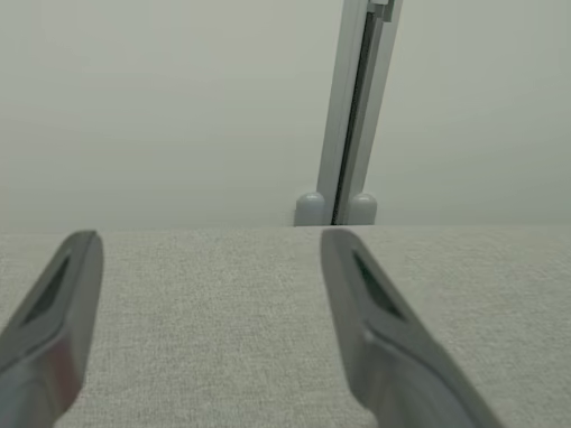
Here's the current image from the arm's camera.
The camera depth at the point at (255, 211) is 78.1 centimetres.
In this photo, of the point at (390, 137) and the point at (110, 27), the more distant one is the point at (390, 137).
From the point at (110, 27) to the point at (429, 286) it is 47.3 centimetres.
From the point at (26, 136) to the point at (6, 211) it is 11.6 centimetres.
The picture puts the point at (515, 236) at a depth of 46.0 centimetres.
